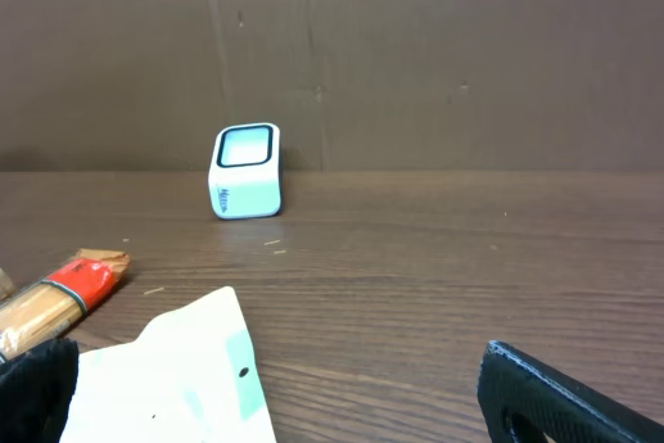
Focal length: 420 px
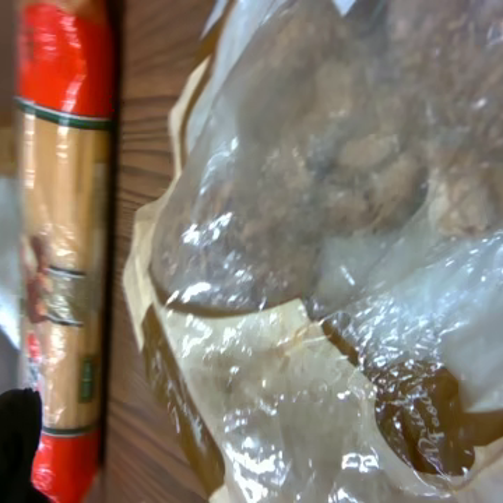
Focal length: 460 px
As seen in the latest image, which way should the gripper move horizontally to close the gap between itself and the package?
left
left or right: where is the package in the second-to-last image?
left
